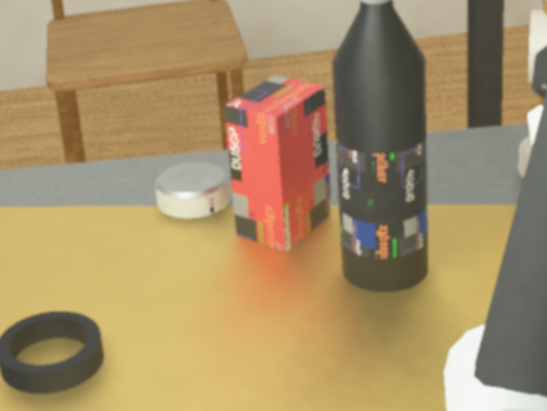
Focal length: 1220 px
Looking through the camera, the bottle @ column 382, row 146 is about 4 ft away.
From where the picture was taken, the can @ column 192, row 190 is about 5 ft away.
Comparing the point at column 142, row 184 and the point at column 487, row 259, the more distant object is the point at column 142, row 184.
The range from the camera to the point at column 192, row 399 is 4 ft.
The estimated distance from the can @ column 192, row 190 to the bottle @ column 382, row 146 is 1 ft.
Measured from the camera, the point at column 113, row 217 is 5 ft away.
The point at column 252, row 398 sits 4 ft from the camera.
